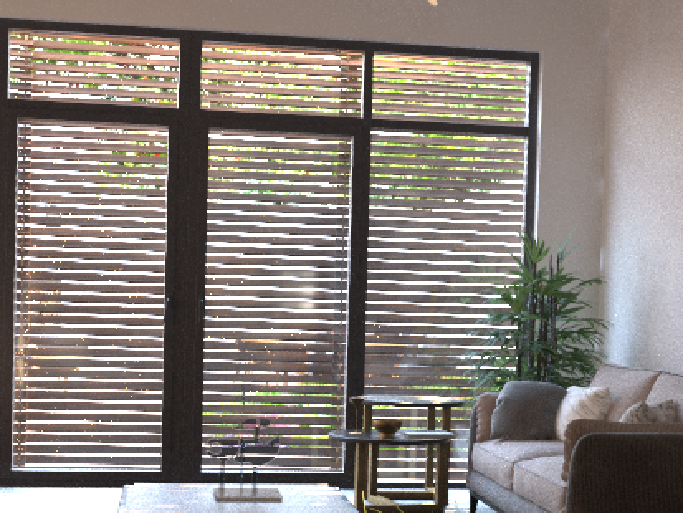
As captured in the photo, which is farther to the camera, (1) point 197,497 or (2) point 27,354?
(2) point 27,354

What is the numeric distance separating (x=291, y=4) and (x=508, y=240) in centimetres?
208

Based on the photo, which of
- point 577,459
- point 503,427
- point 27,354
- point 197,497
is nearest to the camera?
point 577,459

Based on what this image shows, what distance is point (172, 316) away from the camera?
9462 millimetres

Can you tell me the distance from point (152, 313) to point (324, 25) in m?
2.14

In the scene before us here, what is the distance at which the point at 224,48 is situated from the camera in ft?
31.6

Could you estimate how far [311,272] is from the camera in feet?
31.7

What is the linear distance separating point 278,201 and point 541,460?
3188mm

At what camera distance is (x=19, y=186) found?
946 centimetres

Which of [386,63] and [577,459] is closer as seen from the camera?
[577,459]

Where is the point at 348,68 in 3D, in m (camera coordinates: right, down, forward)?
(0.05, -1.22, 9.71)

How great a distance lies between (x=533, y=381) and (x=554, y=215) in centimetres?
144

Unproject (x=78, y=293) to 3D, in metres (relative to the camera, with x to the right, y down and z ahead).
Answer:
(-1.67, 0.24, 9.48)

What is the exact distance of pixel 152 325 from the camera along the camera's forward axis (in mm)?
9523

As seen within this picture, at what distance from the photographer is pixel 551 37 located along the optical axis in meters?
9.70

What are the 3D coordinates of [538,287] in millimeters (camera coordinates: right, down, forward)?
(1206, 187, 8925)

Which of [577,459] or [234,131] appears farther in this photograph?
[234,131]

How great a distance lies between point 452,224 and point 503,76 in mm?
1040

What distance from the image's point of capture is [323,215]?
9668mm

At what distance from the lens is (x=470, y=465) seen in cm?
836

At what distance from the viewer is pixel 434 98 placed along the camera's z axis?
9778 mm

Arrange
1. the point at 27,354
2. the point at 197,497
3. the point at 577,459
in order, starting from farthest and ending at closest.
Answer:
the point at 27,354, the point at 197,497, the point at 577,459

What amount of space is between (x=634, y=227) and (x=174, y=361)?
3038 millimetres
